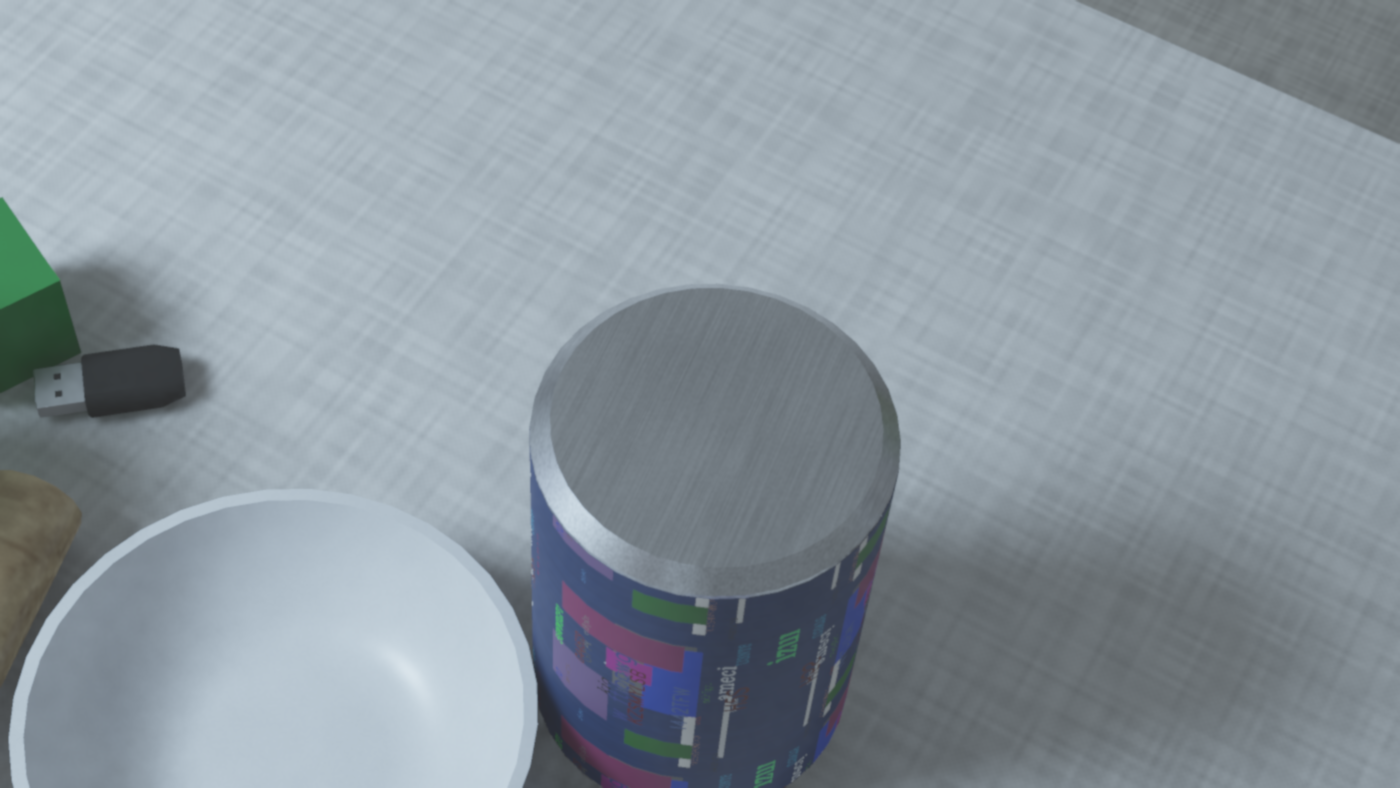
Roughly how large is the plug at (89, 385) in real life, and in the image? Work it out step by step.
Actual span ~ 3.6 cm
Edge pixels: (35, 393), (182, 372)
Apparent span = sqrt((182 - 35)**2 + (393 - 372)**2) = 148 px
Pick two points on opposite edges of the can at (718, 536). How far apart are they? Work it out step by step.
Actual span ~ 7.1 cm
Edge pixels: (531, 536), (883, 536)
Apparent span = 883 - 531 = 352 px
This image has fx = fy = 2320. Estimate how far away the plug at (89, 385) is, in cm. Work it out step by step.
Depth = focal length * actual span / apparent span = 2320 * 3.6 / 148 = 56.4 cm
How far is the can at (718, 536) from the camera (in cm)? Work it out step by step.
Depth = focal length * actual span / apparent span = 2320 * 7.1 / 352 = 46.8 cm
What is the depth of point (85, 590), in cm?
51.9
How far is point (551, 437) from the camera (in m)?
0.45
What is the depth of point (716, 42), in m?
0.66
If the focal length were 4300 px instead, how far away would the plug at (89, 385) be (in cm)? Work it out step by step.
Depth = focal length * actual span / apparent span = 4300 * 3.6 / 148 = 104.6 cm
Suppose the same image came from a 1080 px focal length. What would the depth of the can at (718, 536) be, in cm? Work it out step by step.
Depth = focal length * actual span / apparent span = 1080 * 7.1 / 352 = 21.8 cm
